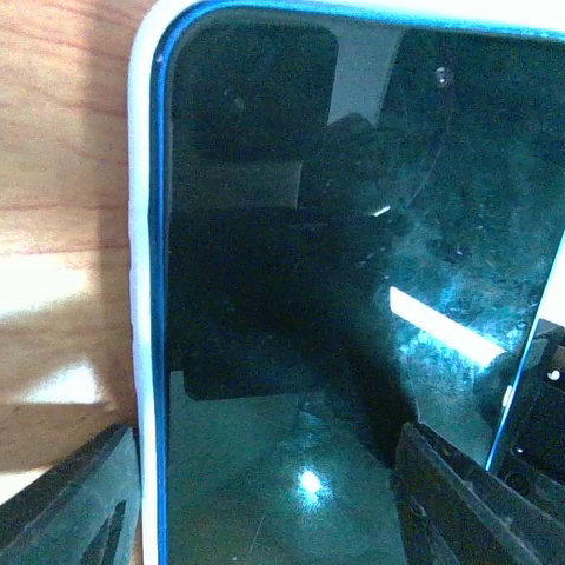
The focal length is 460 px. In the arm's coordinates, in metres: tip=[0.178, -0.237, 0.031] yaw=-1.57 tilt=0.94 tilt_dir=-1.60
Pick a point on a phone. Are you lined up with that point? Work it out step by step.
Phone: at (354, 173)
Where the gripper would land if lowered vertically: (267, 452)
Offset right in the picture ~ 0.020 m
Offset up in the picture ~ 0.054 m
Picture right, in the arm's axes = (cos(yaw), sin(yaw)) = (cos(-1.57), sin(-1.57)) = (0.001, -1.000)
Picture up, in the arm's axes = (-sin(yaw), cos(yaw)) = (1.000, 0.001)
Move = offset right * picture right + offset up * picture up = 0.020 * (0.001, -1.000) + 0.054 * (1.000, 0.001) = (0.054, -0.020) m
New position = tip + move = (0.178, -0.237) + (0.054, -0.020) = (0.232, -0.257) m
Distance to move = sqrt(0.054**2 + (-0.020)**2) = 0.058 m
Lined up (within 0.02 m)? 0.058 >= 0.02, so no
